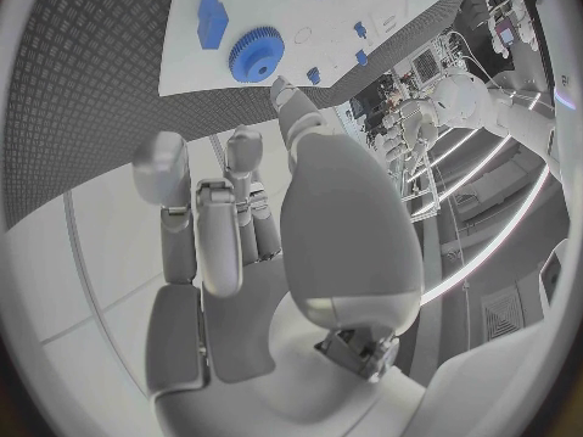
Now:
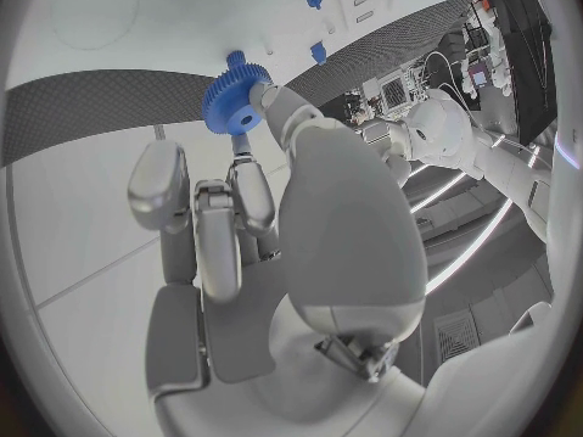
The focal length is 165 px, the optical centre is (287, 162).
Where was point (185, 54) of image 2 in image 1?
[286, 74]
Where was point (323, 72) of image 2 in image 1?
[363, 67]
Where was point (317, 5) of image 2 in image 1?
[363, 36]
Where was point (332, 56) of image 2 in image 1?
[370, 56]
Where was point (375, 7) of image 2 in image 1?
[397, 21]
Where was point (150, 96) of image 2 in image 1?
[253, 104]
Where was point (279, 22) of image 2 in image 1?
[340, 47]
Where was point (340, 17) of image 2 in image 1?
[374, 33]
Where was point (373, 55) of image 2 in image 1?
[399, 45]
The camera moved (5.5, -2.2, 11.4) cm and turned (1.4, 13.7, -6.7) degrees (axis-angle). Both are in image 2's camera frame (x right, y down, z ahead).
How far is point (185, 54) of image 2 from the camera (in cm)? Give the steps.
Same point in image 1: (286, 74)
Lens distortion: too large to triangulate
Depth ≈ 13.2 cm
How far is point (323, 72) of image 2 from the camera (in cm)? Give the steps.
Same point in image 1: (363, 67)
Lens distortion: too large to triangulate
Depth ≈ 35.6 cm
